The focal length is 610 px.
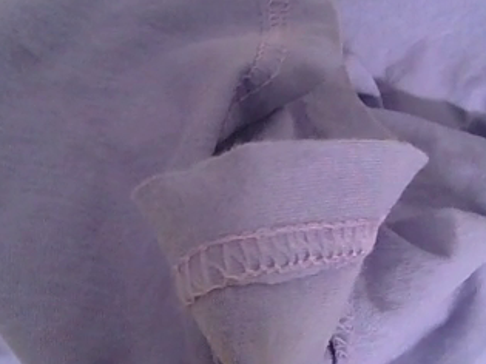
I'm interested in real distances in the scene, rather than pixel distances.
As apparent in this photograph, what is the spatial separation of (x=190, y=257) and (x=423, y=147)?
0.171 m

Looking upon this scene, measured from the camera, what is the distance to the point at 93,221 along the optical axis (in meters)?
0.147

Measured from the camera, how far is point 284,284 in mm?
98

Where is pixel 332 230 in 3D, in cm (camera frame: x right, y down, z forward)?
(1.5, 0.8, 10.5)

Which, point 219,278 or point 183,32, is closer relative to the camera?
point 219,278

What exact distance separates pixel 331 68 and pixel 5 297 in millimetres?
105

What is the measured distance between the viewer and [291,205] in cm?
10.1

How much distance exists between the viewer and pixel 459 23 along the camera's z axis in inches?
10.53

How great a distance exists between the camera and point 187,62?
6.56 inches

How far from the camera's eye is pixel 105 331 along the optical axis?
0.448 ft

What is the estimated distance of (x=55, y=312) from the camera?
13.7cm

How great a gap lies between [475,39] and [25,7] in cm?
19.5

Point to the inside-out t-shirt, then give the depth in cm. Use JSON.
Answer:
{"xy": [457, 119], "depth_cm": 27.0}

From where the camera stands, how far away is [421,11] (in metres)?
0.263

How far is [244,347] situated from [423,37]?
21.0 centimetres

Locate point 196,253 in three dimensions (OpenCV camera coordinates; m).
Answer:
(-0.007, 0.011, 0.096)

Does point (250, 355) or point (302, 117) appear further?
point (302, 117)

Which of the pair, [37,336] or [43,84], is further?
[43,84]
